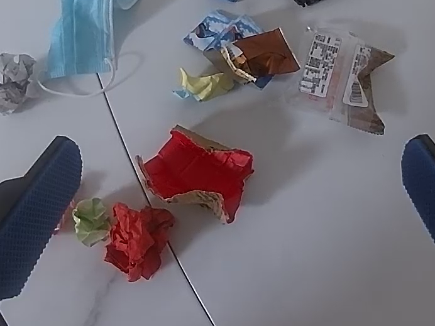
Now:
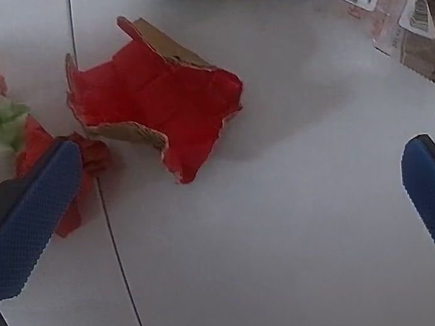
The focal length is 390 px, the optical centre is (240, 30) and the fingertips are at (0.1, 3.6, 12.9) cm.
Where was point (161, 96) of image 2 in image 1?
[197, 172]
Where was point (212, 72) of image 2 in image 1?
[229, 152]
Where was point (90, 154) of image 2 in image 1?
[161, 217]
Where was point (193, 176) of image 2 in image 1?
[233, 218]
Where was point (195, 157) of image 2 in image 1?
[231, 206]
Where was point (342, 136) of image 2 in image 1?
[319, 178]
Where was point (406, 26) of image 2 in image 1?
[347, 102]
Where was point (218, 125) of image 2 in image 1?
[241, 184]
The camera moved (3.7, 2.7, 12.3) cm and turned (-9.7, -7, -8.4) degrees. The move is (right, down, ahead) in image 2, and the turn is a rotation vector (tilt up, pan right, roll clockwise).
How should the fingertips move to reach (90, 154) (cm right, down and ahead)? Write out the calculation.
Same point in image 1: (161, 217)
Lens distortion: large, but it has little effect on this depth
With the camera's turn undone = (161, 217) rotated by (9.7, 7, 8.4) degrees = (193, 130)
Parallax in x = 193 - 90 = 103 px
Pixels from centre = 193 - 240 = -47 px
Depth = (focal length * move right - pixels from centre * move ahead) / parallax = (390 * 3.7 - (-47) * 12.3) / 103 = (1443 - (-578.1)) / 103 = 2021.1 / 103 = 19.6 cm
Right of the camera ≈ -8.3 cm
Down from the camera ≈ 6.8 cm
From the fingertips = (right, down, depth) - fingertips = (-8.3, 6.8, 19.6) - (0.1, 3.6, 12.9) = (-8.4, 3.2, 6.7) cm
Would the fingertips close on that exact spot? no
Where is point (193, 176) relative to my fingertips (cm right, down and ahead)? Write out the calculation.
Same point in image 1: (233, 218)
Lens distortion: large, but it has little effect on this depth
With the camera's turn undone = (233, 218) rotated by (9.7, 7, 8.4) degrees = (259, 143)
Parallax in x = 259 - 193 = 66 px
Pixels from centre = 259 - 240 = 19 px
Depth = (focal length * move right - pixels from centre * move ahead) / parallax = (390 * 3.7 - 19 * 12.3) / 66 = (1443 - 233.7) / 66 = 1209.3 / 66 = 18.3 cm
Right of the camera ≈ -2.3 cm
Down from the camera ≈ 7.3 cm
From the fingertips = (right, down, depth) - fingertips = (-2.3, 7.3, 18.3) - (0.1, 3.6, 12.9) = (-2.4, 3.7, 5.4) cm
Would the fingertips close on that exact spot? no
